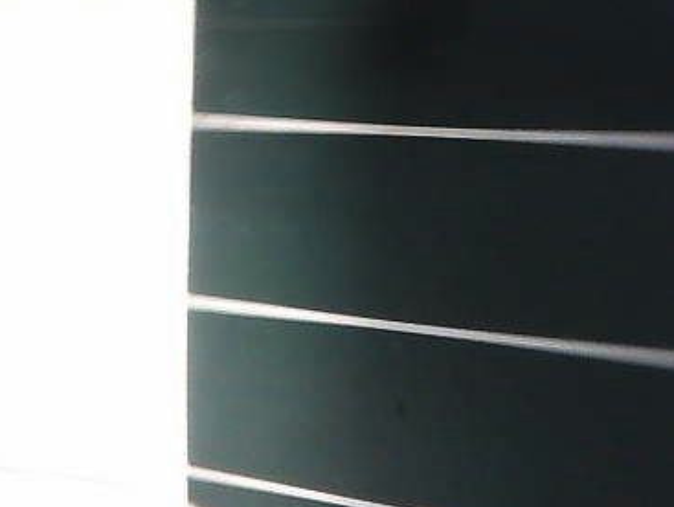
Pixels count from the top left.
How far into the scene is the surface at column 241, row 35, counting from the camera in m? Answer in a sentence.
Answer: Relative to the camera, the surface at column 241, row 35 sits at a depth of 0.344 m.
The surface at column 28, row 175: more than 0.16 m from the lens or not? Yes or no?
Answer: yes
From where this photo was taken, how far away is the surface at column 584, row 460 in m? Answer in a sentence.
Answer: Measured from the camera, the surface at column 584, row 460 is 0.311 m away.
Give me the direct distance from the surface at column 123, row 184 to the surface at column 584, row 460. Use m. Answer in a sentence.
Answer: The segment joining the surface at column 123, row 184 and the surface at column 584, row 460 has a length of 0.216 m.
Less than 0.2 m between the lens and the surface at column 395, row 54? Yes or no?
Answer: no
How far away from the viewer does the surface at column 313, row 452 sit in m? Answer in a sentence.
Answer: From the look of it, the surface at column 313, row 452 is 0.351 m from the camera.
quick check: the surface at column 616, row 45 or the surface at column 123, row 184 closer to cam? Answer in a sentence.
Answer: When the surface at column 616, row 45 and the surface at column 123, row 184 are compared by distance to the camera, the closer is the surface at column 616, row 45.
